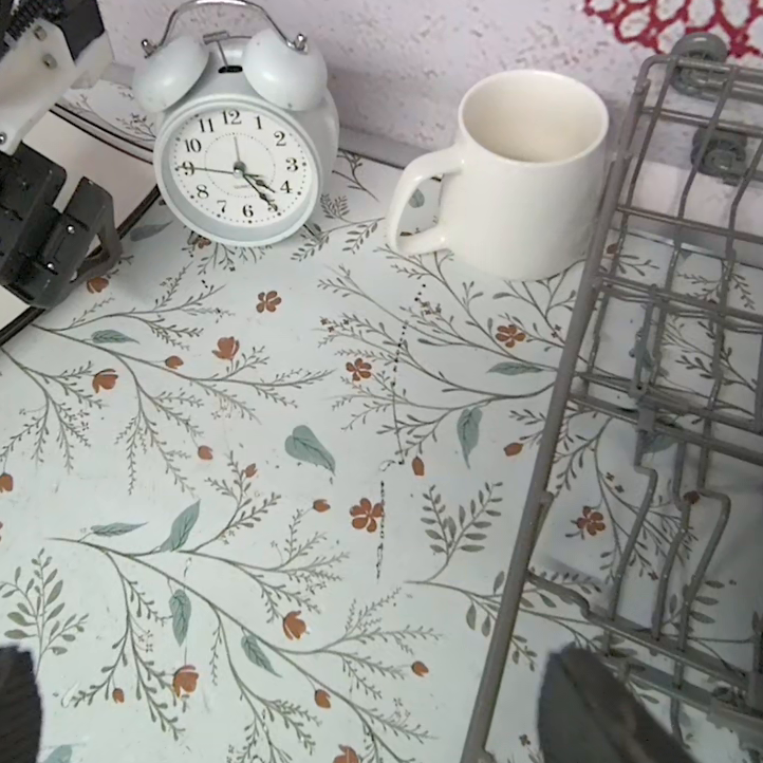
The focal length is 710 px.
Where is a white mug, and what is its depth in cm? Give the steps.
Position in the image: (520, 171)
Opposite edges: (435, 152), (599, 192)
Size in pixels = √((599 − 435)² + (192 − 152)²) = 169 px
True size ≈ 9.1 cm
Depth = focal length × true size / size in pixels = 710 × 9.1 / 169 = 38.2 cm
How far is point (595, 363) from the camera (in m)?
0.400
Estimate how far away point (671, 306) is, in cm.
40.6
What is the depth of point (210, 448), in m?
0.391
